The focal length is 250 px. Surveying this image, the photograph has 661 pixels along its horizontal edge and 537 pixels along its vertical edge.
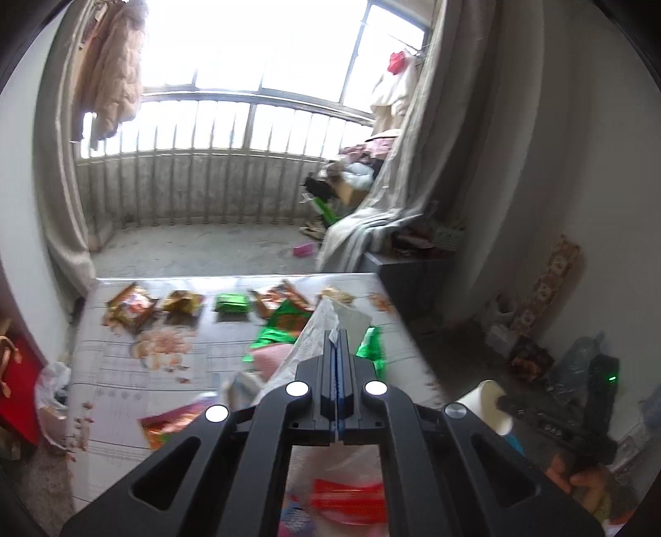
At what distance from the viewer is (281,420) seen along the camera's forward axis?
66 millimetres

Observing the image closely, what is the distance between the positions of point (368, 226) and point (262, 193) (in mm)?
1237

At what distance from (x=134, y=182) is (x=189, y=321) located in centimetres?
176.0

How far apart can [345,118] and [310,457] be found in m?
2.157

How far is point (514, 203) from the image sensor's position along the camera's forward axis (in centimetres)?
100.9

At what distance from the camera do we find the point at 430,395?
1.295 ft

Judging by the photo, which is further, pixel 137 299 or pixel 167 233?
pixel 167 233

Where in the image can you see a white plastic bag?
(318, 326)

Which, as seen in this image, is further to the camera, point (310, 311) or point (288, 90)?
point (288, 90)

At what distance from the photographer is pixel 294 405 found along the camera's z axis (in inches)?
2.94

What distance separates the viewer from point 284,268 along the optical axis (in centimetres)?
155.2

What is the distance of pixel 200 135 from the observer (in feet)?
4.797

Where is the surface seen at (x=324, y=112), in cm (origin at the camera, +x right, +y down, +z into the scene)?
(-4.9, -129.3, 169.1)

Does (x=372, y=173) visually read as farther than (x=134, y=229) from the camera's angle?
No

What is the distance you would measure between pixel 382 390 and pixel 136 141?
2.097 meters

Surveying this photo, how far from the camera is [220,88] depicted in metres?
1.341

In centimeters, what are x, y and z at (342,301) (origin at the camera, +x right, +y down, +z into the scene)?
(2.5, 4.9, 53.7)

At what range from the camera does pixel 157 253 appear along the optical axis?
4.455 feet
